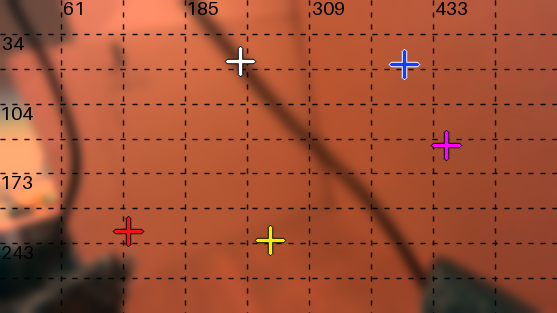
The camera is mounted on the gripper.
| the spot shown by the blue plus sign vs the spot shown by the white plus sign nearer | spot shown by the blue plus sign |
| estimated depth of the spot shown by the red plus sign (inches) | 36.2 |
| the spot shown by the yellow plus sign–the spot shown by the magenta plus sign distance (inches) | 22.9 |
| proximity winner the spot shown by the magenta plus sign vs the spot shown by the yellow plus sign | spot shown by the magenta plus sign |
